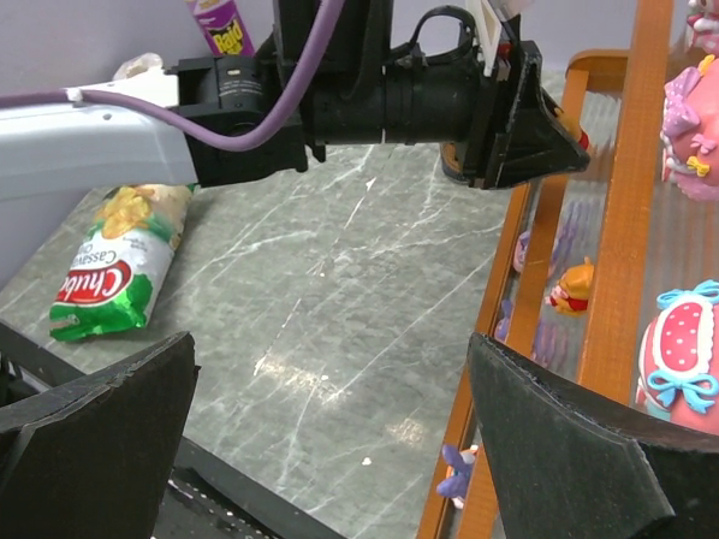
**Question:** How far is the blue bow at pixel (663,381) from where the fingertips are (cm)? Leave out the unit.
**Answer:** 10.9

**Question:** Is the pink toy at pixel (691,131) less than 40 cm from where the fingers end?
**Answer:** Yep.

